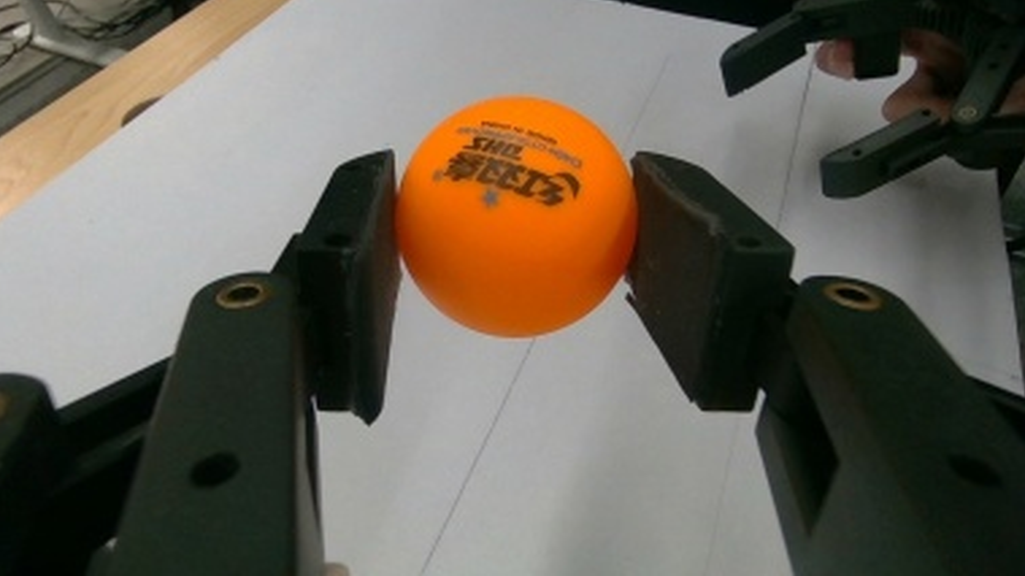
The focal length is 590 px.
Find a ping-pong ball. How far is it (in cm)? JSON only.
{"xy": [517, 190], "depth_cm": 7.8}
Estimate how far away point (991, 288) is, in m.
0.287
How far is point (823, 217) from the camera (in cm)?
31.9
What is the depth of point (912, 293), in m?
0.286
